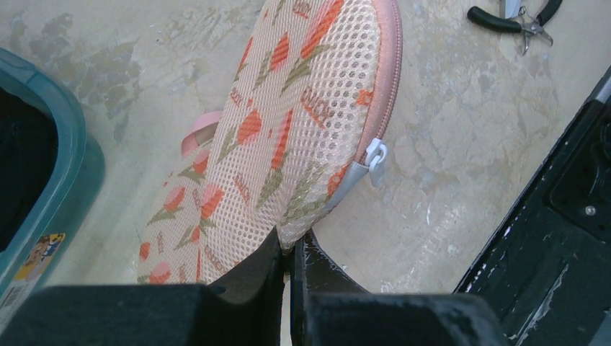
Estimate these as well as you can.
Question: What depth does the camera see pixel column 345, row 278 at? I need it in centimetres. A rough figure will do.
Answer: I'd estimate 9 centimetres.

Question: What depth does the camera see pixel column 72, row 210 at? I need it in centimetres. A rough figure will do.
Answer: I'd estimate 29 centimetres.

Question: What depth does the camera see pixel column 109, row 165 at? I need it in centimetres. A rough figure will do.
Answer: I'd estimate 32 centimetres.

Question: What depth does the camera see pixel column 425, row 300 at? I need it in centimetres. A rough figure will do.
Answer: I'd estimate 3 centimetres.

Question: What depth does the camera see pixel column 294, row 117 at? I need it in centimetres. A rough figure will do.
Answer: I'd estimate 12 centimetres.

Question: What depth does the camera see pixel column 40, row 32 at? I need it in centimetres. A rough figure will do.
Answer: I'd estimate 35 centimetres.

